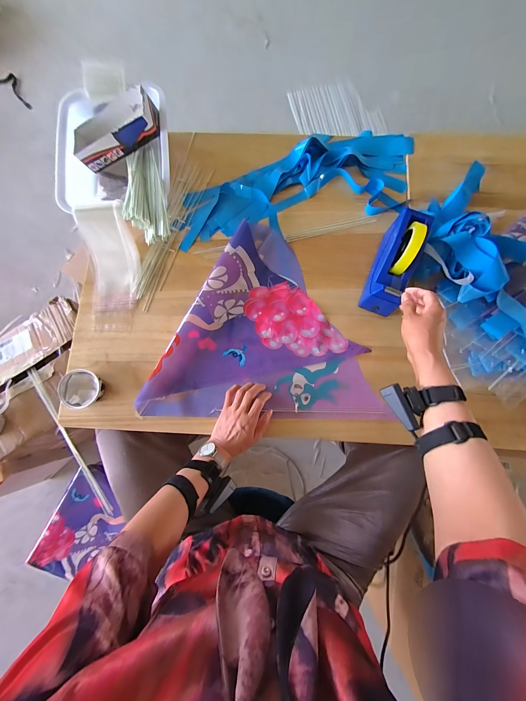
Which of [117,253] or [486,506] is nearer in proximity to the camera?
[486,506]

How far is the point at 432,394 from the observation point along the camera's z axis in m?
0.358

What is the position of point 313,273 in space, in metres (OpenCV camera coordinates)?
(0.123, -0.188, 0.617)

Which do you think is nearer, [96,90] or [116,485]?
[116,485]

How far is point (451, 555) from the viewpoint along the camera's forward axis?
268mm

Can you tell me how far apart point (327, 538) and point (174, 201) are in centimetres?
83.5

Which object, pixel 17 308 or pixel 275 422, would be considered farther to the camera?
pixel 17 308

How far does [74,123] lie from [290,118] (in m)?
1.252

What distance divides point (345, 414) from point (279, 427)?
5.75 inches

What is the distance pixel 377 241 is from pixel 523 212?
0.358 meters

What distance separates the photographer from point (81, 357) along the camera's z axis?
577 mm

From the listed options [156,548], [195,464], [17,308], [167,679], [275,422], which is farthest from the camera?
[17,308]

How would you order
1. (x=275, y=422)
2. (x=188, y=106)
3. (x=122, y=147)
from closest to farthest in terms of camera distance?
1. (x=275, y=422)
2. (x=122, y=147)
3. (x=188, y=106)

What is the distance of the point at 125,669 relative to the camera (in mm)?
184

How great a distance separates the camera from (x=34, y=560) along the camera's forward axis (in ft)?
2.444

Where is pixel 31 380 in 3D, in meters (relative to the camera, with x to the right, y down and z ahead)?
(-0.690, 0.088, 0.755)

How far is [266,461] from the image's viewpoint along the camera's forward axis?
1032mm

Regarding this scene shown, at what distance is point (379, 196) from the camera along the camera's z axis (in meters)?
0.639

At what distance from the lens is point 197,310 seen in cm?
56.9

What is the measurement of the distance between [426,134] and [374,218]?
30.3cm

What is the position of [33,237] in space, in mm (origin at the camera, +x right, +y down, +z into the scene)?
(-1156, -570, 1277)

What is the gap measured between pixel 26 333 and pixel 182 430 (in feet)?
2.208

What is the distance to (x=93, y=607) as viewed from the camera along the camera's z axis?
256 millimetres
